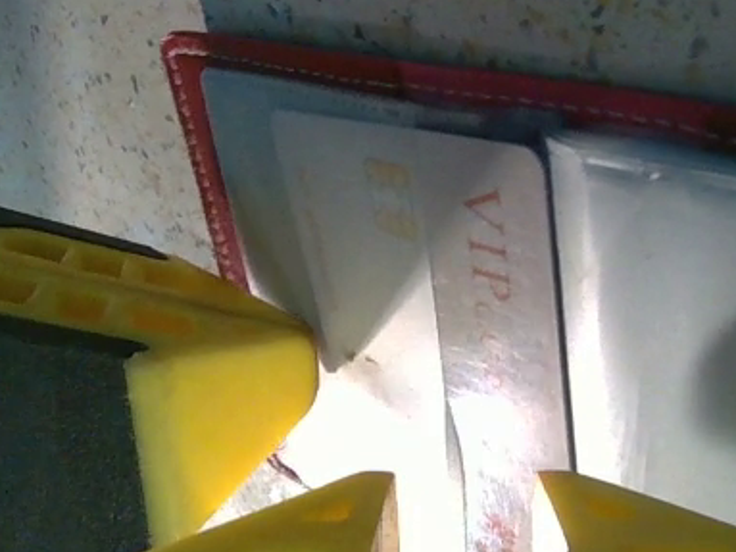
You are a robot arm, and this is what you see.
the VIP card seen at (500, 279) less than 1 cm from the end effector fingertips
no
